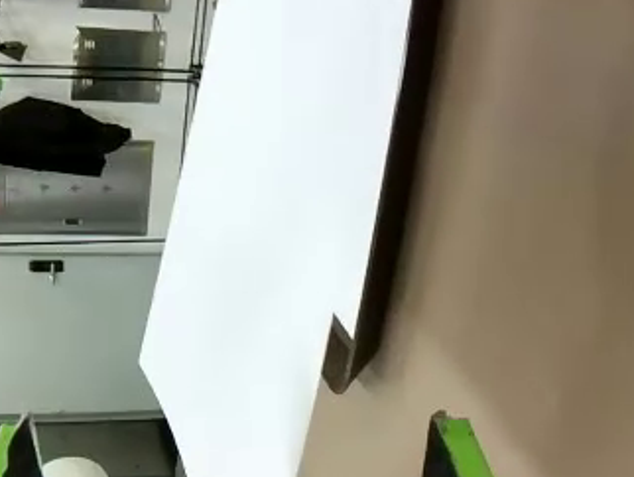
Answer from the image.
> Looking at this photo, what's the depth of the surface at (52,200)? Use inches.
The surface at (52,200) sits about 163.0 in away.
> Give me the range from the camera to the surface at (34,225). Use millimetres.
It's about 4156 mm away.
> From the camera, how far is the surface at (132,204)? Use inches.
It's about 171.0 in away.
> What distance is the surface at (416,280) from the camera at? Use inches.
Approximately 18.3 in.
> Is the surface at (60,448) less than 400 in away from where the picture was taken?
yes
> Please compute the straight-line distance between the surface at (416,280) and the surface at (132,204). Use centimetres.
407.3 cm or so.
